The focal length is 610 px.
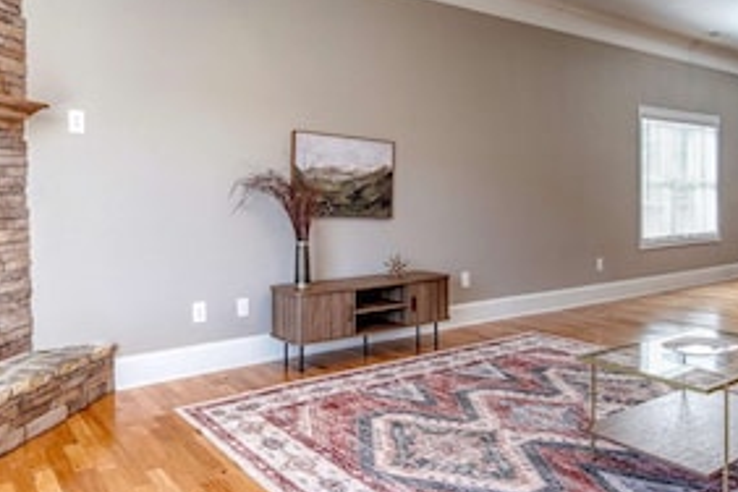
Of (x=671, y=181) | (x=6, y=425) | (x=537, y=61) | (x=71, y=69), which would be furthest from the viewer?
(x=671, y=181)

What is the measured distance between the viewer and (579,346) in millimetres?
4333

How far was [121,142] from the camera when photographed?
10.9 feet

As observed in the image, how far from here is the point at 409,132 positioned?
458 centimetres

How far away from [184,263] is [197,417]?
0.99 m

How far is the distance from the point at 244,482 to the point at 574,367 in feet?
7.45

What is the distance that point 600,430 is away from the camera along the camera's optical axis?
254cm

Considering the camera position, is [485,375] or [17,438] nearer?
[17,438]

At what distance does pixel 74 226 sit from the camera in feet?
10.5

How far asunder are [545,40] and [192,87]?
3.42 meters

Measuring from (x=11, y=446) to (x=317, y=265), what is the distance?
82.8 inches

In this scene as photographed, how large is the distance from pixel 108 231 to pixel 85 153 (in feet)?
1.47

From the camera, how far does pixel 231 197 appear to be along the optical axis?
374 cm

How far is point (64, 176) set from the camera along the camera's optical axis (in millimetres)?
3151

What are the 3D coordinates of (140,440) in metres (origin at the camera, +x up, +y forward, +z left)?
(-0.85, 2.70, 1.03)

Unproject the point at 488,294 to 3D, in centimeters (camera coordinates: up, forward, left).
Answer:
(-38, 523, -96)

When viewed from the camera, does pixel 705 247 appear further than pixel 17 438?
Yes

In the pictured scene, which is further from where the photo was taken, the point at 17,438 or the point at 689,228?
the point at 689,228

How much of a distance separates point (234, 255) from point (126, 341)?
808 mm

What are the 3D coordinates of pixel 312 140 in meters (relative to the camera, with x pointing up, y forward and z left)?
(0.73, 4.03, 0.40)

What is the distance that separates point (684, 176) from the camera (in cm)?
728

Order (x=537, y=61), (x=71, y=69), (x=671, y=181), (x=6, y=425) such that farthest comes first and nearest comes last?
1. (x=671, y=181)
2. (x=537, y=61)
3. (x=71, y=69)
4. (x=6, y=425)

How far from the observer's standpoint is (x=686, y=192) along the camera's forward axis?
7.32 m
